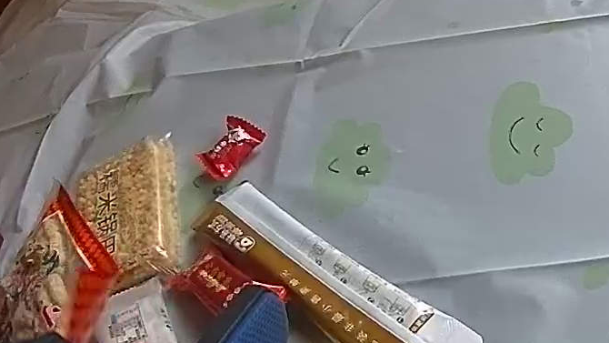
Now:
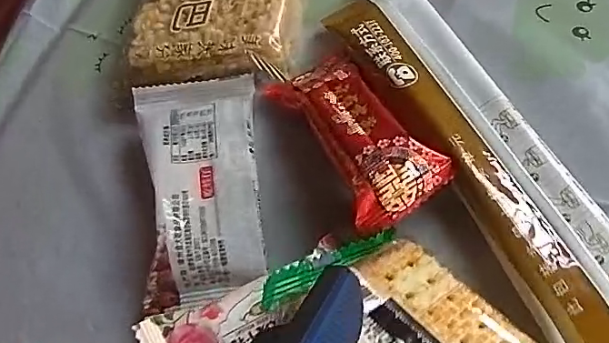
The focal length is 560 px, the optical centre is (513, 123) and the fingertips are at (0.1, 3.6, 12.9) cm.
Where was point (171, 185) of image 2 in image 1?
out of view
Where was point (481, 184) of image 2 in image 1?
[305, 296]
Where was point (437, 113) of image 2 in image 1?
[270, 261]
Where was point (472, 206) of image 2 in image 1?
[307, 313]
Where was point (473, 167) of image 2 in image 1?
[298, 288]
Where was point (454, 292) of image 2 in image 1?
out of view
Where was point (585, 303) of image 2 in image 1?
out of view
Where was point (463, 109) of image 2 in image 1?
[287, 252]
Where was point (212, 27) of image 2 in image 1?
[120, 252]
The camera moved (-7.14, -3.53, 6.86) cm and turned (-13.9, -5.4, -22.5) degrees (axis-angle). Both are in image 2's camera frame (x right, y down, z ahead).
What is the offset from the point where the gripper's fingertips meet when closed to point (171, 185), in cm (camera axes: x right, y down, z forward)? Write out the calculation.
Match in image 1: out of view, so can't triangulate
Estimated depth ≈ 16.6 cm
Right of the camera ≈ -11.8 cm
Down from the camera ≈ 2.1 cm
From the fingertips = (right, down, depth) - fingertips = (-11.8, 2.1, 16.6) - (0.1, 3.6, 12.9) = (-11.9, -1.5, 3.7) cm
Would closing now pinch that exact spot? no
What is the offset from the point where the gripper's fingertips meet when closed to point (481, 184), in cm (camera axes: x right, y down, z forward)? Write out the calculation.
Match in image 1: (305, 296)
Lens distortion: too large to triangulate
Estimated depth ≈ 17.7 cm
Right of the camera = (x - centre x) · depth / focal length = (481 - 513) · 17.7 / 560 = -1.0 cm
Down from the camera = (y - centre y) · depth / focal length = (184 - 123) · 17.7 / 560 = 1.9 cm
From the fingertips = (right, down, depth) - fingertips = (-1.0, 1.9, 17.7) - (0.1, 3.6, 12.9) = (-1.1, -1.7, 4.8) cm
Would closing now pinch that exact spot? no
